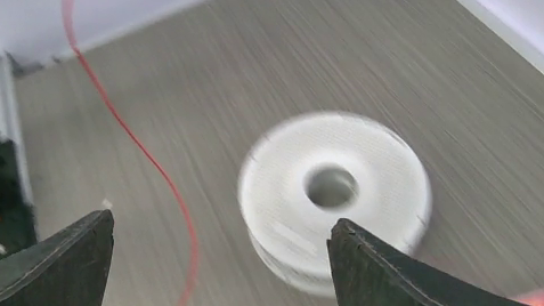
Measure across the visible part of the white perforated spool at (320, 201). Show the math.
Physical size ≈ 20.1 cm
Edge pixels: (251, 240), (412, 151)
Size in the image = √((412 − 251)² + (240 − 151)²) = 184 px
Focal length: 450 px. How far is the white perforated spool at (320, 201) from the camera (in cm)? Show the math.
Depth = focal length × physical size / size in the image = 450 × 20.1 / 184 = 49.2 cm
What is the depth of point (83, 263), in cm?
12.1
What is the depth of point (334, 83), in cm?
64.0
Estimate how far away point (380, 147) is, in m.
0.498
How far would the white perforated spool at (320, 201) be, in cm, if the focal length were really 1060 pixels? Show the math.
Depth = focal length × physical size / size in the image = 1060 × 20.1 / 184 = 115.8 cm
